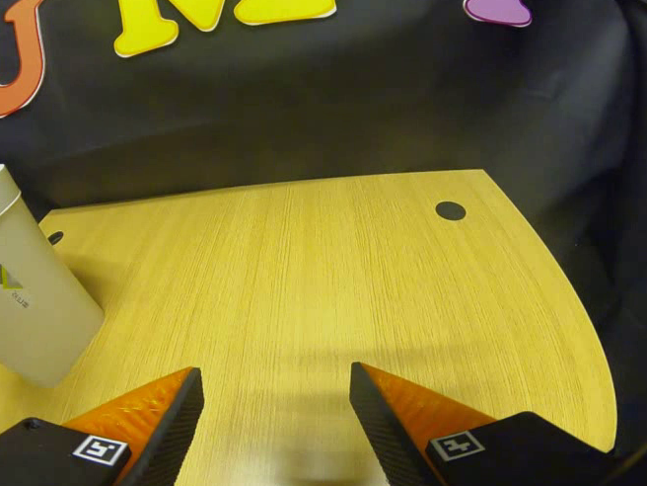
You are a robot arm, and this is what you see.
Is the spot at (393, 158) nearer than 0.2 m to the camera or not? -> No.
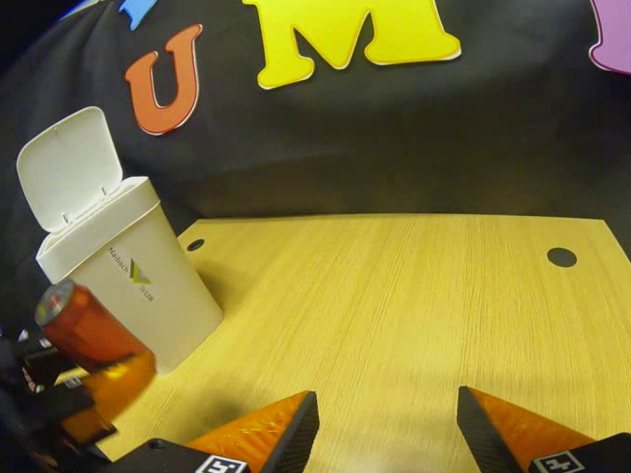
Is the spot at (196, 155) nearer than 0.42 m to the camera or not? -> No.
